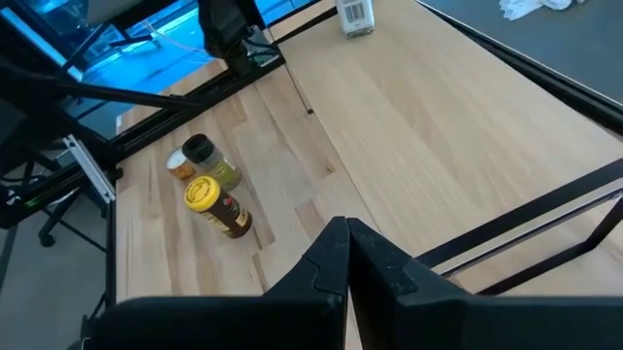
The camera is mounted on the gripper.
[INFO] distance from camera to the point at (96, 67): 3.039m
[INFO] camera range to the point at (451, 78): 0.333m
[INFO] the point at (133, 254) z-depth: 0.538m
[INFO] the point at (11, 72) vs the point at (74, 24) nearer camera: the point at (11, 72)
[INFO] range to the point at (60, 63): 2.650m
